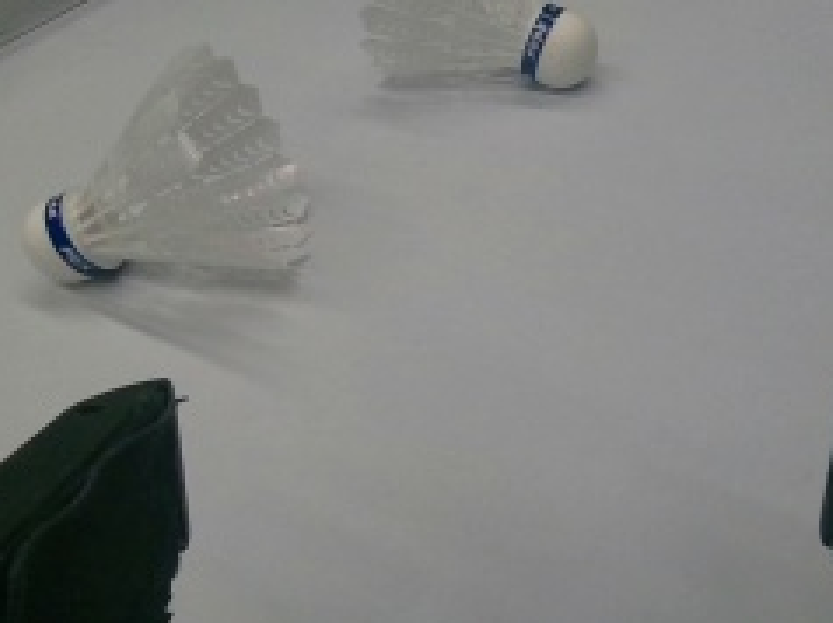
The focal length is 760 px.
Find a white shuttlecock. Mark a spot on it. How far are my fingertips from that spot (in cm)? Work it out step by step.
Where the fingertips would meet: pixel (499, 408), depth ≈ 11.2 cm
White shuttlecock: pixel (453, 22), depth ≈ 27.0 cm
Ahead = object depth - fingertip depth = 27.0 - 11.2 = 15.8 cm
Right of the fingertips ≈ -0.4 cm
Down from the fingertips ≈ -12.8 cm
Total distance = √(ahead² + right² + down²) = √(15.8² + (-0.4)² + (-12.8)²) = 20.3 cm
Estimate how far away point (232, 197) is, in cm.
20.4
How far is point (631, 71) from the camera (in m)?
0.285
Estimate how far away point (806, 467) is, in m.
0.159
